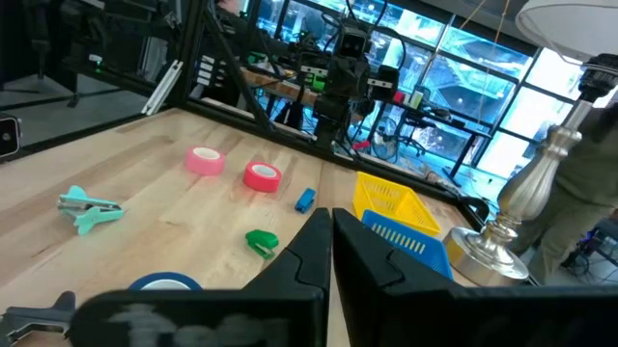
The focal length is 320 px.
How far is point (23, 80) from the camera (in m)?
2.708
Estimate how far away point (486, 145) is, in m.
4.490
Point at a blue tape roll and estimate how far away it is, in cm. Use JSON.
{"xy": [170, 278], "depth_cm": 25.8}
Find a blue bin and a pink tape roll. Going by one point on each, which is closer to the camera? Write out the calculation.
Blue bin: pixel (419, 245), depth ~ 42.6 cm
Pink tape roll: pixel (205, 160), depth ~ 48.9 cm
Depths: 42.6 < 48.9
Closer: blue bin
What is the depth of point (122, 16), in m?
0.708
